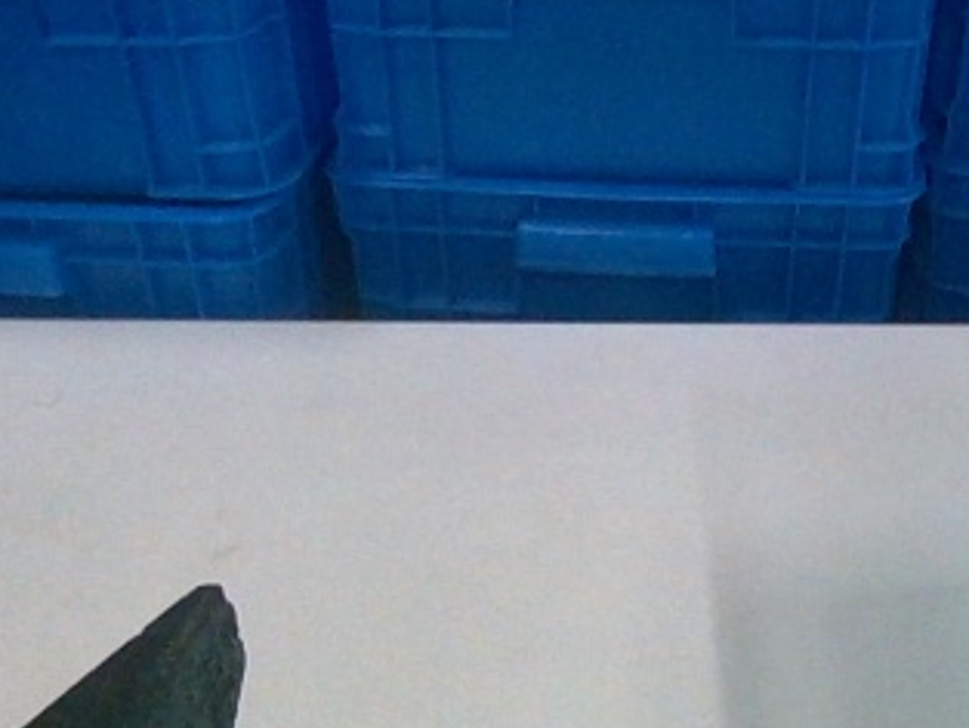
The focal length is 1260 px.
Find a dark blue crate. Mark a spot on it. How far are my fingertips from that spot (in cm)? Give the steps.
Where the fingertips would meet: pixel (761, 603), depth ≈ 10.0 cm
Dark blue crate: pixel (495, 251), depth ≈ 67.1 cm
Ahead = object depth - fingertip depth = 67.1 - 10.0 = 57.1 cm
Right of the fingertips ≈ -9.3 cm
Down from the fingertips ≈ -6.0 cm
Total distance = √(ahead² + right² + down²) = √(57.1² + (-9.3)² + (-6.0)²) = 58.2 cm
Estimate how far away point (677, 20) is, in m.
0.601
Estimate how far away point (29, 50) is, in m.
0.581
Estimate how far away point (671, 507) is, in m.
0.506
